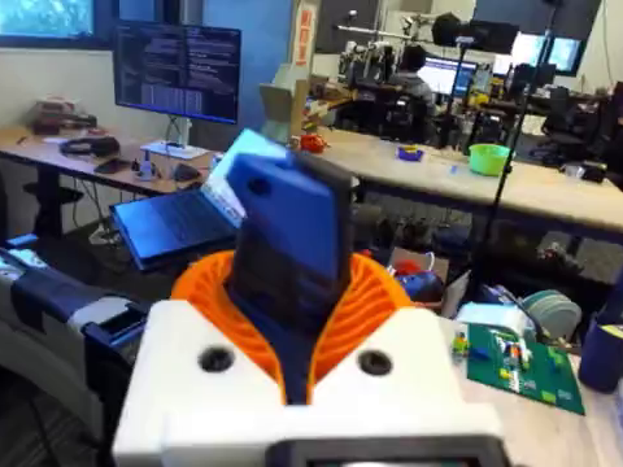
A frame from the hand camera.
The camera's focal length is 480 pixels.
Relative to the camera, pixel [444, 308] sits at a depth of 1.042 m.
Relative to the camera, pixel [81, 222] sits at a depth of 2.698 m.
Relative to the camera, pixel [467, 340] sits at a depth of 0.797 m.
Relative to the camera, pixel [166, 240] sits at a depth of 0.994 m.
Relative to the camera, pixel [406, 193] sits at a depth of 2.035 m.
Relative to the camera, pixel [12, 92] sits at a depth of 2.024 m.
